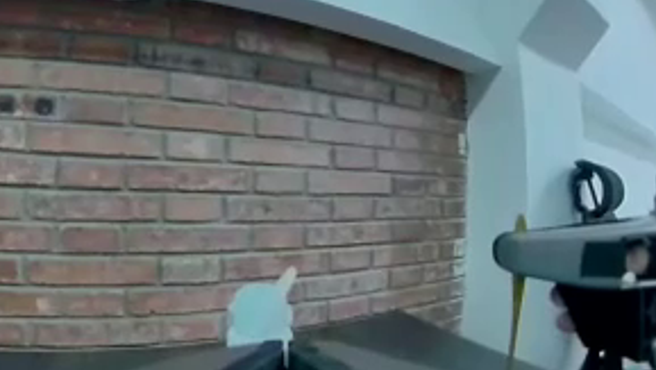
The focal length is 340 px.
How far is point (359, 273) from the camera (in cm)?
77.2
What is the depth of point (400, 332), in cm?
67.8
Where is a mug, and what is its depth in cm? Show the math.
Position in the image: (257, 316)
Edge pixels: (230, 306), (291, 311)
Apparent size = √((291 − 230)² + (311 − 306)²) = 61 px
Real size ≈ 7.6 cm
Distance = focal length × real size ÷ apparent size = 340 × 7.6 ÷ 61 = 42.4 cm
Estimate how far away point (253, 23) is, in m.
0.688
